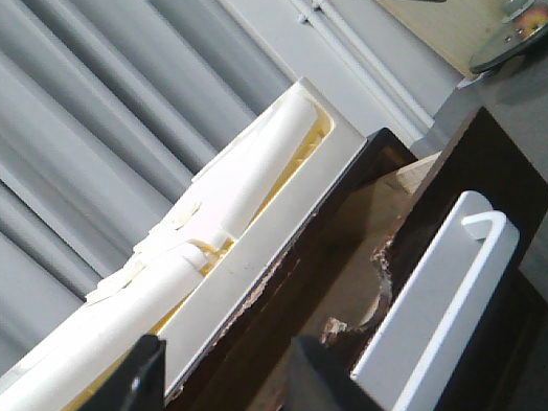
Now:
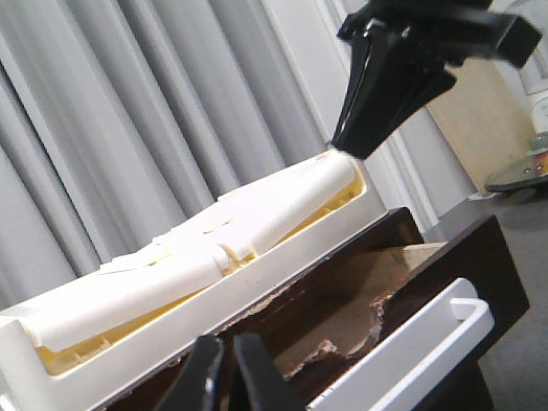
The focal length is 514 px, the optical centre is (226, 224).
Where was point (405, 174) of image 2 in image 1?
[384, 85]
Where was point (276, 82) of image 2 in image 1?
[222, 36]
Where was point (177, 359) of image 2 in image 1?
[179, 387]
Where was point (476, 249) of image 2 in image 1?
[474, 151]
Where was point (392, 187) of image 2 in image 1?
[375, 102]
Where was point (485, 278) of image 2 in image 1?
[494, 182]
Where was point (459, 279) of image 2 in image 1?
[465, 193]
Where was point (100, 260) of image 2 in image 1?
[103, 280]
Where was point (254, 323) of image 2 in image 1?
[255, 316]
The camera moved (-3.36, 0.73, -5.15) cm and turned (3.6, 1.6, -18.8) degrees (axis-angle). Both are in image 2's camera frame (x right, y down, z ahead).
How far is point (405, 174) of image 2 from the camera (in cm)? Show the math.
Same point in image 1: (384, 85)
Lens distortion: small
Corrected for the turn = (384, 85) rotated by (-3.6, -1.6, 18.8) degrees = (397, 174)
Shift in x = 397 − 405 = -8 px, too small to triangulate
Depth ≈ 116.8 cm
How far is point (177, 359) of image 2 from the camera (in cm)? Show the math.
Same point in image 1: (179, 387)
Lens distortion: small
Corrected for the turn = (179, 387) rotated by (-3.6, -1.6, 18.8) degrees = (107, 396)
Shift in x = 107 − 177 = -70 px
Pixels from centre = 107 − 226 = -119 px
Depth = (focal length × move right − pixels from centre × move ahead) ÷ shift = (514 × (-3.36) − (-119) × (-5.15)) ÷ (-70) = (-1727.04 − 612.85) ÷ (-70) = -2339.89 ÷ (-70) = 33.4 cm
